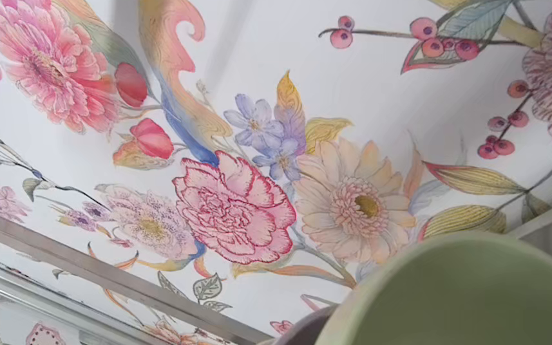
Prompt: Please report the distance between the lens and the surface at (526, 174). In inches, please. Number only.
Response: 10.9

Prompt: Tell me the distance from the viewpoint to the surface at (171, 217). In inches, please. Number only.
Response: 18.3

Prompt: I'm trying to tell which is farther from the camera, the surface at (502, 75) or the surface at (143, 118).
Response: surface at (143, 118)

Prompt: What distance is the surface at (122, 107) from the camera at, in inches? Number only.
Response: 14.5

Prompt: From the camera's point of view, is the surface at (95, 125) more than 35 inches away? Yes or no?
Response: No.

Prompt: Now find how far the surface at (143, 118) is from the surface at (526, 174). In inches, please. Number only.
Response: 11.5

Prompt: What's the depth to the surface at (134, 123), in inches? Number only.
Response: 14.9

